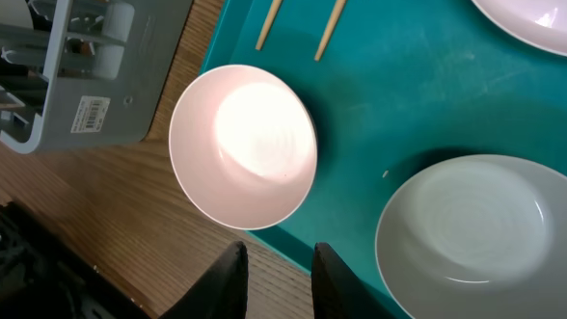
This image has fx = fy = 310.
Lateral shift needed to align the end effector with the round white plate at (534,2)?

right 15.0 cm

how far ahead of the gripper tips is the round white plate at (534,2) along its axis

13.0 cm

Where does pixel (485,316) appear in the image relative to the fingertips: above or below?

below

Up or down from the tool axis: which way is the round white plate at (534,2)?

up

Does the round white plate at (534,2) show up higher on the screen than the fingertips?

yes

